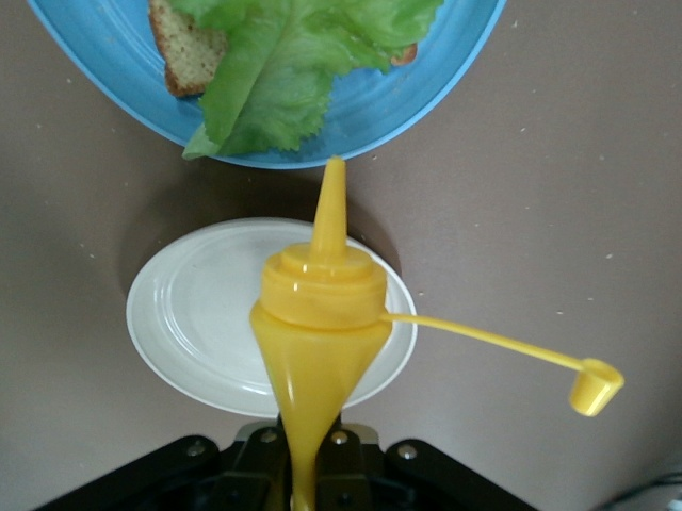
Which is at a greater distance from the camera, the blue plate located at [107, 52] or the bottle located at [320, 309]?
The blue plate.

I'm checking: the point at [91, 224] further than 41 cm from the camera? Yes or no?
No.

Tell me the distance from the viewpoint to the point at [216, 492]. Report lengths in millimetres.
About 88 mm.

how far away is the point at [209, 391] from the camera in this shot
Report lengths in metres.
About 0.333 m.

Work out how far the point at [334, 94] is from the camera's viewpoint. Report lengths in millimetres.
About 205 mm.

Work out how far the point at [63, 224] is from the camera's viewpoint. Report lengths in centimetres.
About 25.5 cm.

